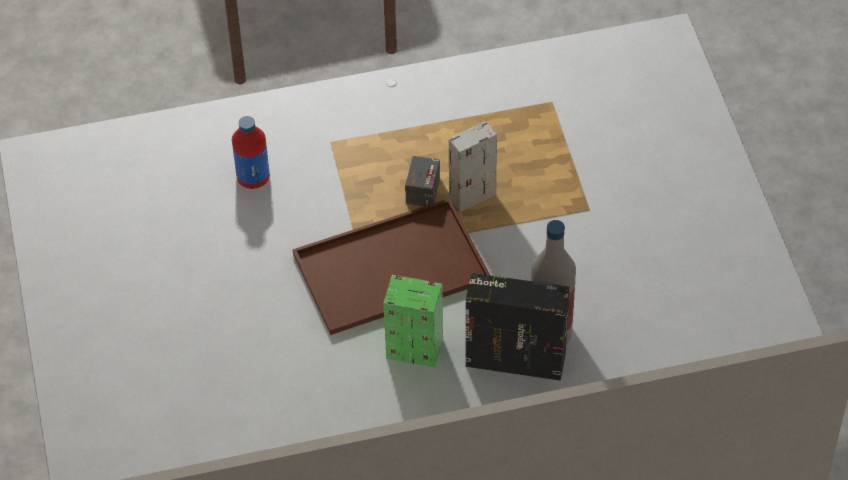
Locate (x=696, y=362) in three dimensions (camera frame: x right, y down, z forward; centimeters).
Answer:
(45.4, 20.4, 371.0)

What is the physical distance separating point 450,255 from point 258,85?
4.975 ft

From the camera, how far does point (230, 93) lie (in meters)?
5.404

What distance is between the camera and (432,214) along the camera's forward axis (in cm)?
408.6

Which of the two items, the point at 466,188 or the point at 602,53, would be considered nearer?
the point at 466,188

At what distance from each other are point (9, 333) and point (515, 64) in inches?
55.13

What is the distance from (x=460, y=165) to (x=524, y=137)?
10.06 inches

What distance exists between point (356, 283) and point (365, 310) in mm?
62

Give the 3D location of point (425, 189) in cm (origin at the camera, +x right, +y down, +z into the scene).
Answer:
(0.3, -9.2, 406.1)

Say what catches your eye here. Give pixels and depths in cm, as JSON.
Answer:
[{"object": "box", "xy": [413, 320], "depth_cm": 378.6}, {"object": "bottle", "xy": [250, 154], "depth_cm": 405.8}]

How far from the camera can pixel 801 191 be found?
5.189 meters

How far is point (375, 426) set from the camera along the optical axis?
12.505ft

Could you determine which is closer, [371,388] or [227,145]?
[371,388]

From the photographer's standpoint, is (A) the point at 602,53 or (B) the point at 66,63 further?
(B) the point at 66,63

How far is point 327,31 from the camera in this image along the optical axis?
18.123 ft

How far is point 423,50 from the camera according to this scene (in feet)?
17.978

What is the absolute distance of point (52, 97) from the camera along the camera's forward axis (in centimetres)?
540.5

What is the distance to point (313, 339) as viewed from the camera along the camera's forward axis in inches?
154.53
